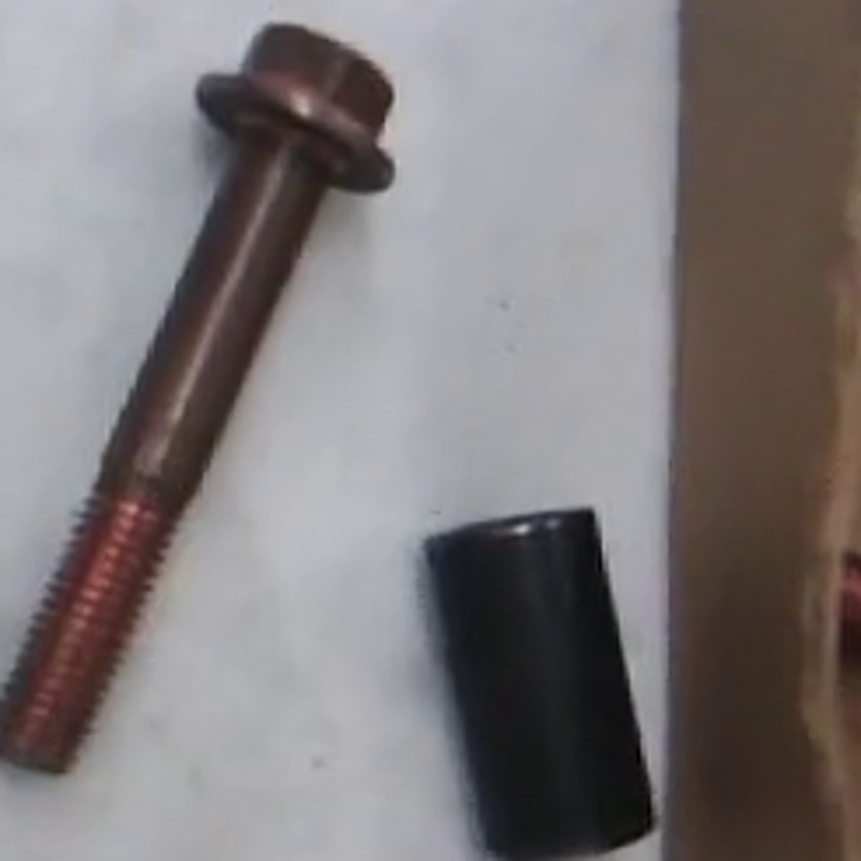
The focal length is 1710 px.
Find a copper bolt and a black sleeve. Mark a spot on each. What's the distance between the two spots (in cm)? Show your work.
Copper bolt: at (197, 404), depth ≈ 15.7 cm
Black sleeve: at (537, 684), depth ≈ 16.3 cm
Gap in the image plane ≈ 4.1 cm
Depth gap = 16.3 - 15.7 = 0.6 cm
Distance = √(gap in the image plane² + depth gap²) = √(4.1² + 0.6²) = 4.1 cm
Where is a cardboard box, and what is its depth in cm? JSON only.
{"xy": [754, 477], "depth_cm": 16.4}
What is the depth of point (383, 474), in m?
0.174
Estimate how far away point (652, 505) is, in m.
0.183
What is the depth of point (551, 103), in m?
0.180
